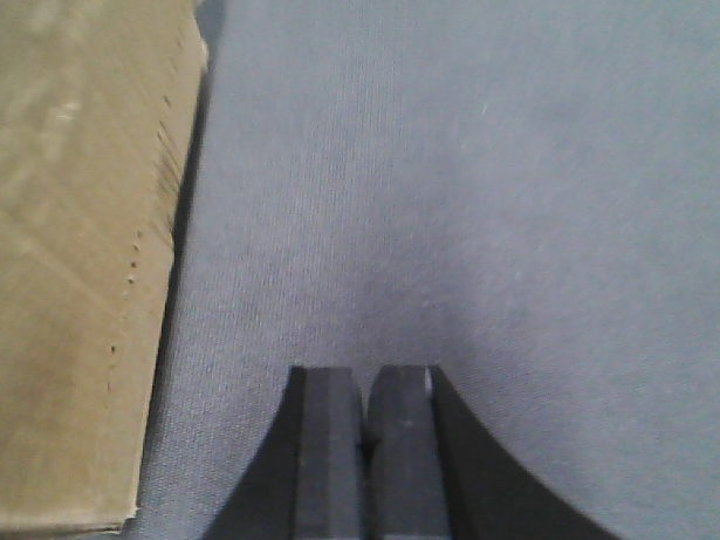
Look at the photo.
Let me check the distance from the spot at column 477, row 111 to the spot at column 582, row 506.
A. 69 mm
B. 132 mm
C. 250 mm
C.

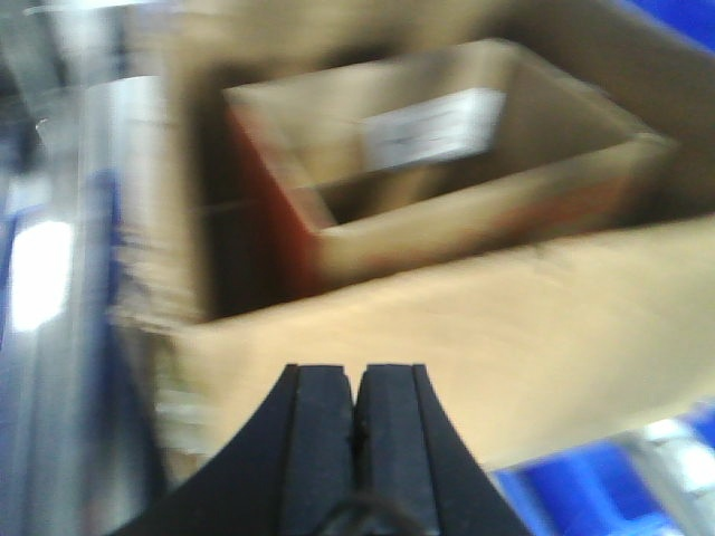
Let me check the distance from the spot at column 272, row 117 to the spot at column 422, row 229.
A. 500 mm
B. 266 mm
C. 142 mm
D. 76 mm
C.

